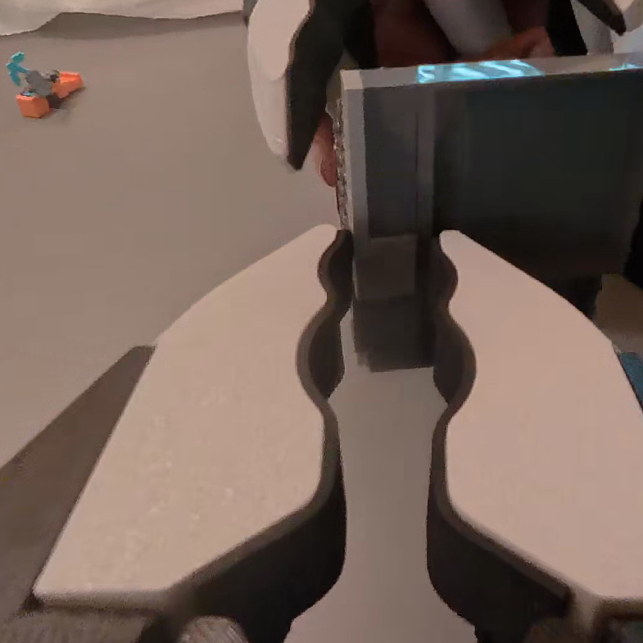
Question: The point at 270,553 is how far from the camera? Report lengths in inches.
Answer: 2.7 inches.

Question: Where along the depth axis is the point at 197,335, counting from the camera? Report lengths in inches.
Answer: 3.9 inches.

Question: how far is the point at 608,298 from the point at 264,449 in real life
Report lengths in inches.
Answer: 9.3 inches.

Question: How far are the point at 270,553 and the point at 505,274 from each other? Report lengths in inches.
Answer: 2.4 inches.

